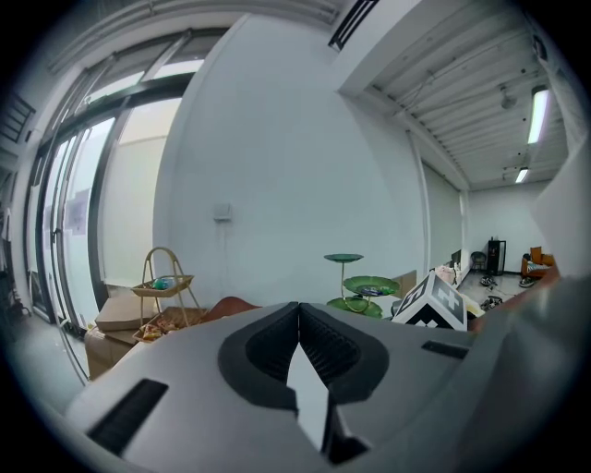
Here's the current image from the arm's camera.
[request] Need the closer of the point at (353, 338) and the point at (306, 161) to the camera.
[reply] The point at (353, 338).
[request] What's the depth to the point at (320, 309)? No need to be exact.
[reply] 9 cm.
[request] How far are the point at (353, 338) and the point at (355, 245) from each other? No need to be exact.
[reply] 92 cm.
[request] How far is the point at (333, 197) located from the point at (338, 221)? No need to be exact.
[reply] 16 cm.
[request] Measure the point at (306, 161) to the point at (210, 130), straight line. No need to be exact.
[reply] 60 cm.
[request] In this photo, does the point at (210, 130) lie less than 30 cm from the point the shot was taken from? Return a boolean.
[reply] False
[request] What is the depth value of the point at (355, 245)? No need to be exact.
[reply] 91 cm.
